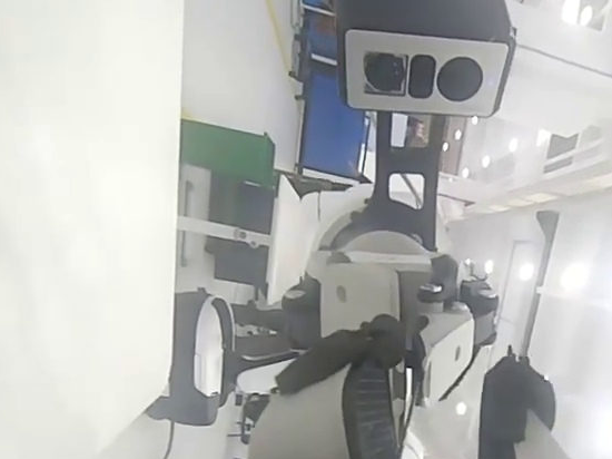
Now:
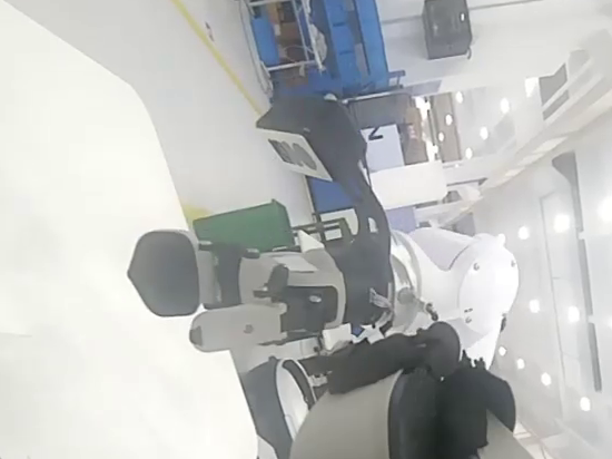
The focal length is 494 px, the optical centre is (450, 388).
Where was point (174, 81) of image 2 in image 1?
out of view
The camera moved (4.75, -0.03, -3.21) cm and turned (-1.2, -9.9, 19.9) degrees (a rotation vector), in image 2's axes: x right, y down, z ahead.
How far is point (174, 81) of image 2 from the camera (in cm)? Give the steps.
Same point in image 1: out of view, so can't triangulate
Depth by eye: about 270.2 cm
